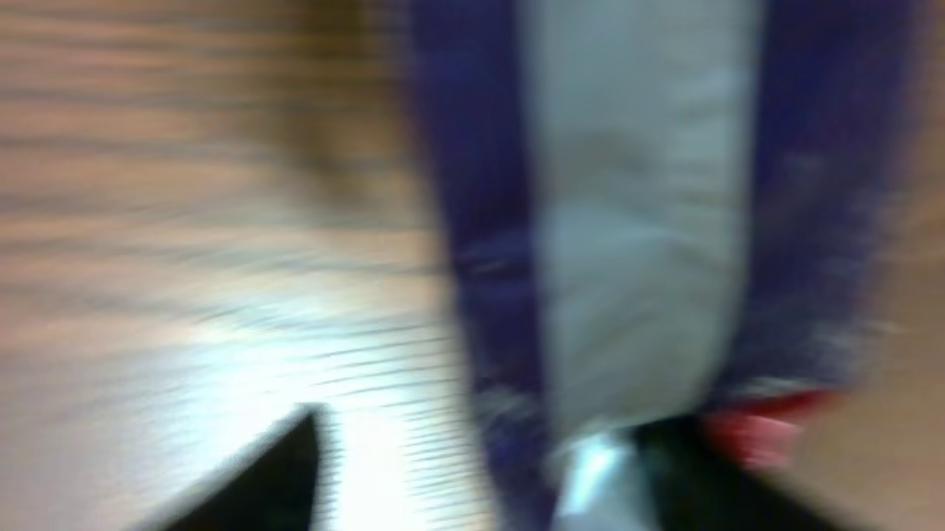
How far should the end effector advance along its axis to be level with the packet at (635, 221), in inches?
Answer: 3.5 in
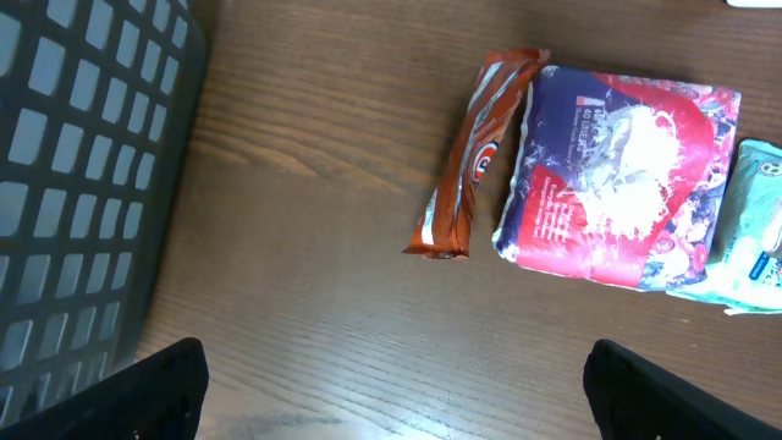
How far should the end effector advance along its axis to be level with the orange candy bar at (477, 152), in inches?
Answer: 8.3 in
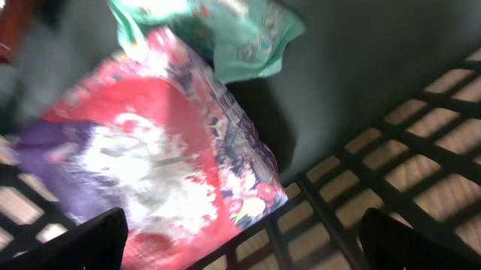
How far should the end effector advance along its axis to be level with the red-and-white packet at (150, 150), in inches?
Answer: 1.8 in
